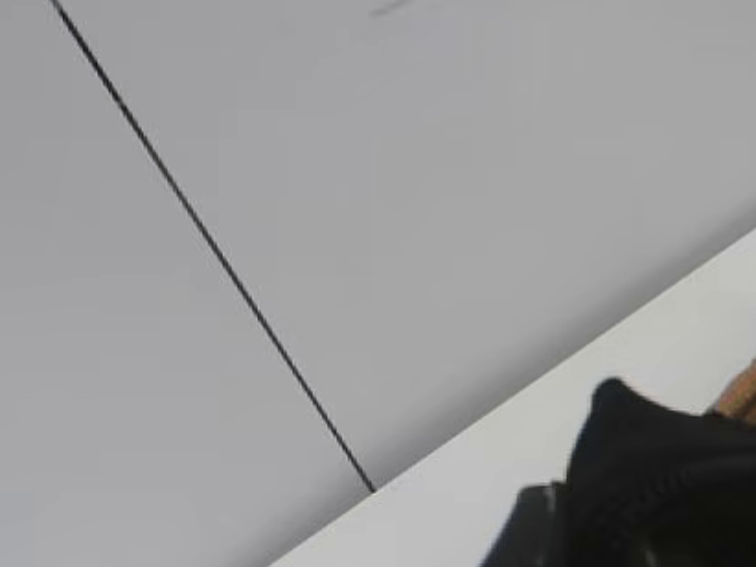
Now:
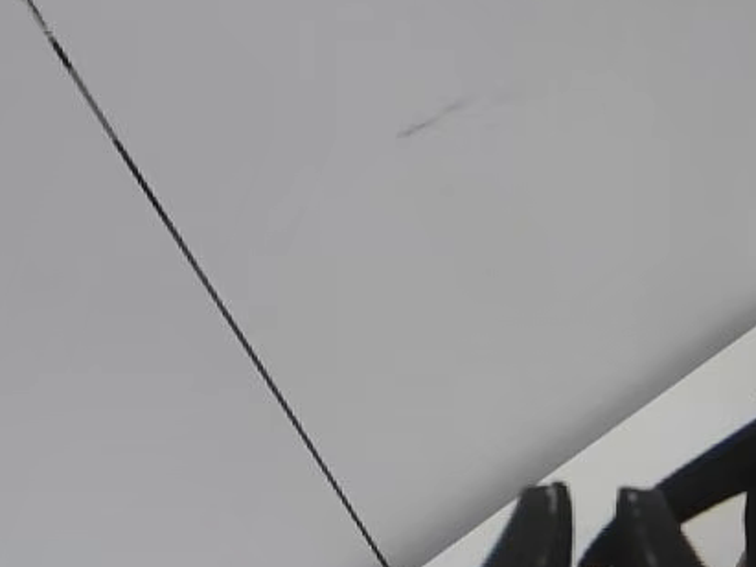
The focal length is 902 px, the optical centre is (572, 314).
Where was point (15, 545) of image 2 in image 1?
out of view
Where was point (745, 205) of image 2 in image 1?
[740, 104]
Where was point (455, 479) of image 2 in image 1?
[433, 388]
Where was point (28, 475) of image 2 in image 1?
out of view
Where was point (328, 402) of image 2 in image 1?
[297, 303]
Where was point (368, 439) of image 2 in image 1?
[341, 343]
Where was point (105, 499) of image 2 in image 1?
[59, 401]
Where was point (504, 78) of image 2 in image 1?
out of view
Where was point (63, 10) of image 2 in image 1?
out of view
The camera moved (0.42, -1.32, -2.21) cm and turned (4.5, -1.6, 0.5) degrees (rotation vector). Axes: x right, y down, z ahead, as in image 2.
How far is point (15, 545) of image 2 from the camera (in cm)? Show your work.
In image 1: out of view, so can't triangulate
Depth by eye ≈ 36.3 cm
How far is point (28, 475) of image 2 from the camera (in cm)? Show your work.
In image 1: out of view, so can't triangulate
Depth by eye ≈ 35.8 cm
